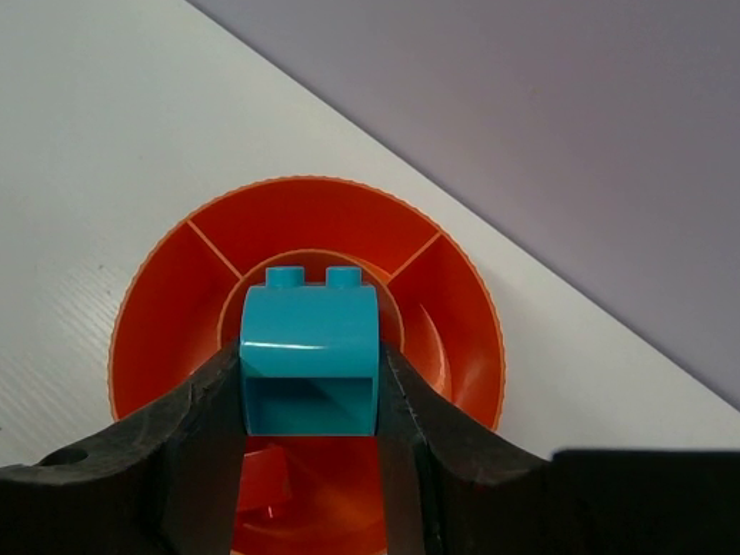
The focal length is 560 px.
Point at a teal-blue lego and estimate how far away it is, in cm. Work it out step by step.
Pixel: (309, 359)
Opposite edges: (310, 285), (310, 435)
Apparent size = 435 - 285 = 150 px
Real size ≈ 4.0 cm
Distance from the camera = focal length · real size / apparent size = 560 · 4.0 / 150 = 14.9 cm
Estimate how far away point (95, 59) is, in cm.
36.3
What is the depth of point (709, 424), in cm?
30.2
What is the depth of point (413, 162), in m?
0.346
